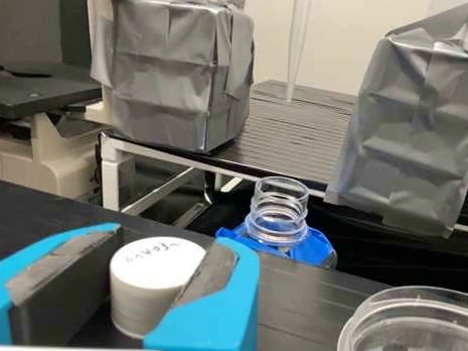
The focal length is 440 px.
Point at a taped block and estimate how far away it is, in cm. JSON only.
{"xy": [171, 70], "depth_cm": 34.9}
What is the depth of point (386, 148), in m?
0.306
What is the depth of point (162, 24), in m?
0.339
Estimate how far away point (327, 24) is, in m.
0.776
